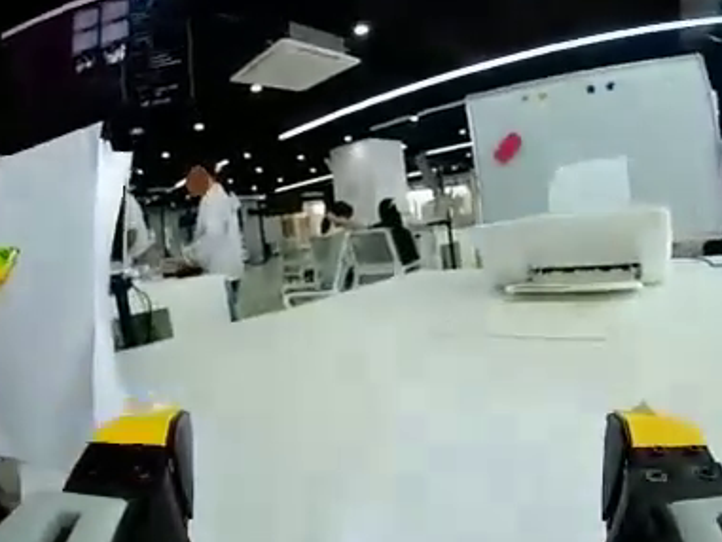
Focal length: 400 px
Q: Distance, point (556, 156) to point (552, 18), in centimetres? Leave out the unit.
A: 302.0
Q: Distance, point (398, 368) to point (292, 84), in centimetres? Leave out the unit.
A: 393.1
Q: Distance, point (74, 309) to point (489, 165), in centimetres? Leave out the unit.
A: 131.8
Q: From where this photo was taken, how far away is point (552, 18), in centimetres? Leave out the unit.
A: 297.9
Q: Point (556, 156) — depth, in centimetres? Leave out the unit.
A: 115.1
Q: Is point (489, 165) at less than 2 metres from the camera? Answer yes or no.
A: Yes.
